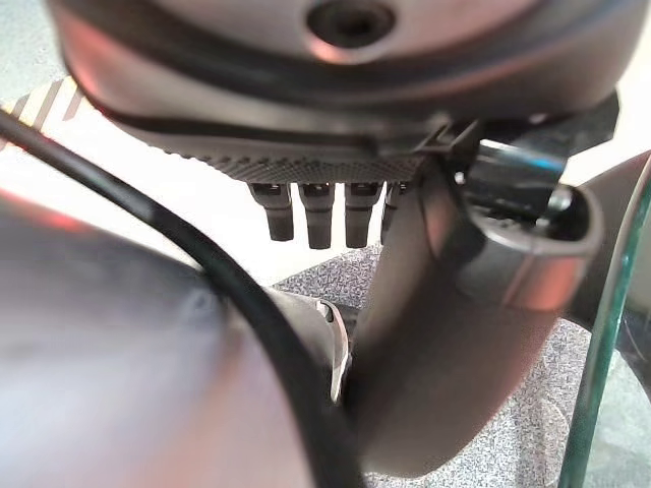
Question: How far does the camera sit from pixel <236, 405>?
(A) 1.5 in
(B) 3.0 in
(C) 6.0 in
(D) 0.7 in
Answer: B

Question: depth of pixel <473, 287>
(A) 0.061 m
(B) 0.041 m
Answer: A

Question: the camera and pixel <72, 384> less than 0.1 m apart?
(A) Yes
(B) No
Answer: A

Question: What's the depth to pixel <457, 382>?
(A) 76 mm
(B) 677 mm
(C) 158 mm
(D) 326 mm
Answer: A

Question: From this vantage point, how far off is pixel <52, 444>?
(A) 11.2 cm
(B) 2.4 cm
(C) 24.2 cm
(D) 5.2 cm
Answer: D

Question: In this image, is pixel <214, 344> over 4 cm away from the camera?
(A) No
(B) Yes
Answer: B

